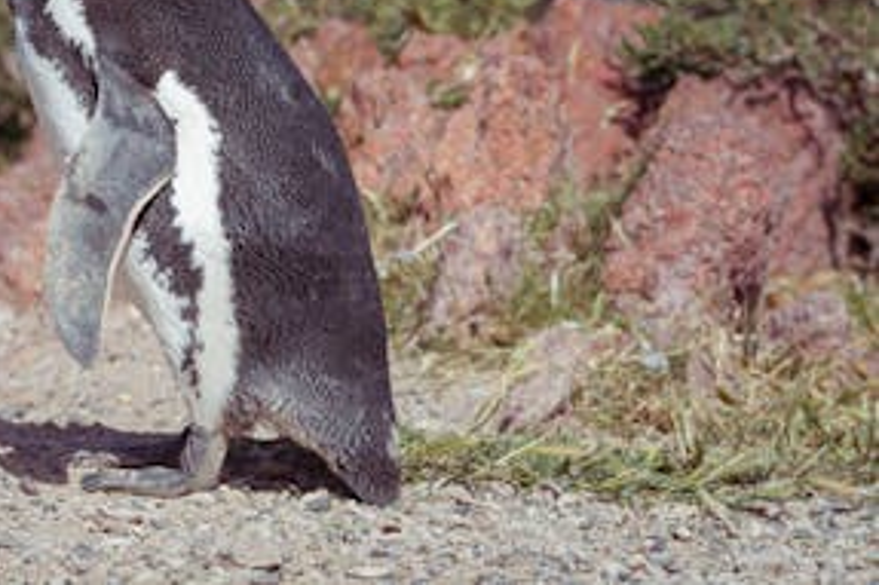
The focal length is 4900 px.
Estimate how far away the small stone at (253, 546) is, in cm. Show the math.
Endpoints: (230, 553), (283, 553)
Actual span ≈ 7.6 cm
Span in pixels = 283 - 230 = 53 px
Depth = focal length × actual span / span in pixels = 4900 × 7.6 / 53 = 702.6 cm
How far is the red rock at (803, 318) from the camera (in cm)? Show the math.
Endpoints: (760, 320), (857, 320)
Actual span ≈ 18.6 cm
Span in pixels = 857 - 760 = 97 px
Depth = focal length × actual span / span in pixels = 4900 × 18.6 / 97 = 939.6 cm
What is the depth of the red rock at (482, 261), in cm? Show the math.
Endpoints: (494, 204), (465, 331)
Actual span ≈ 25.4 cm
Span in pixels = √((494 - 465)² + (331 - 204)²) = 130 px
Depth = focal length × actual span / span in pixels = 4900 × 25.4 / 130 = 957.4 cm
